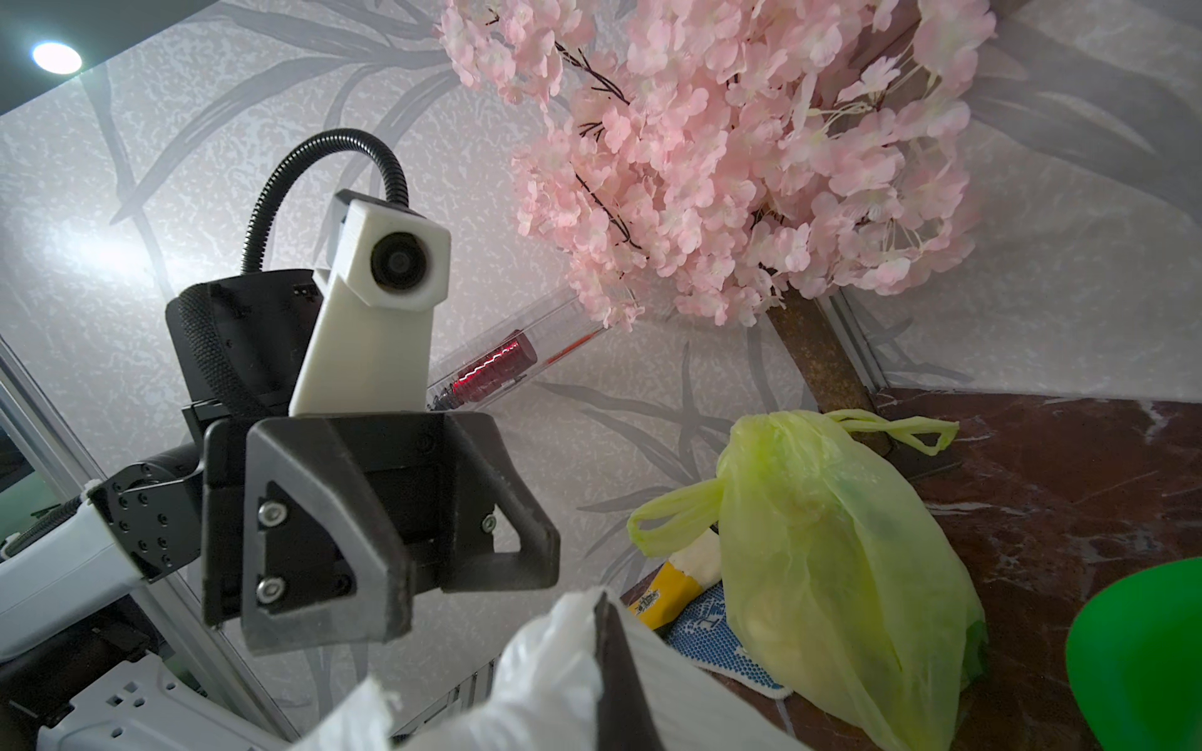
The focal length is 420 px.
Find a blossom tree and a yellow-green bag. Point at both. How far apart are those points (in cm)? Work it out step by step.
Blossom tree: at (736, 168), depth ≈ 39.1 cm
Yellow-green bag: at (853, 606), depth ≈ 29.2 cm
Gap across the image ≈ 33.2 cm
Depth gap = 39.1 - 29.2 = 9.9 cm
Total distance = sqrt(gap across the image^2 + depth gap^2) = sqrt(33.2^2 + 9.9^2) = 34.6 cm
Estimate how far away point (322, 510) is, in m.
0.111
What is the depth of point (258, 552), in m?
0.125
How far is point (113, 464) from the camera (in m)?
0.557
